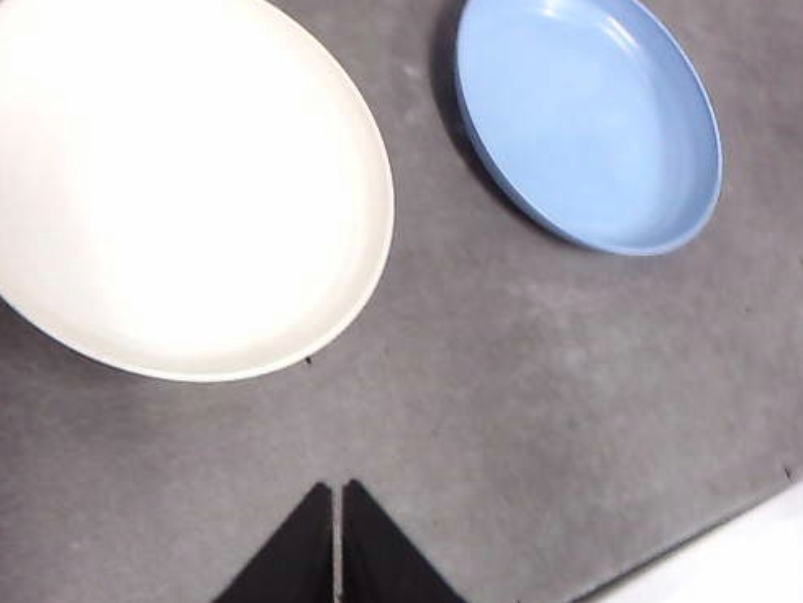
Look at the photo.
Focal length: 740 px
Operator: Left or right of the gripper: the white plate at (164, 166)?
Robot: Left
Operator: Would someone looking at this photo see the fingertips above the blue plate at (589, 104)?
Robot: No
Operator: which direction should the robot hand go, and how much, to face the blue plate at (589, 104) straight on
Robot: 16.2 cm to the right, then 3.6 cm up
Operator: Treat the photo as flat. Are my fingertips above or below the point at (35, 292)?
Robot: Below
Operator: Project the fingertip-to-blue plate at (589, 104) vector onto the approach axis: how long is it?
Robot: About 40.0 cm
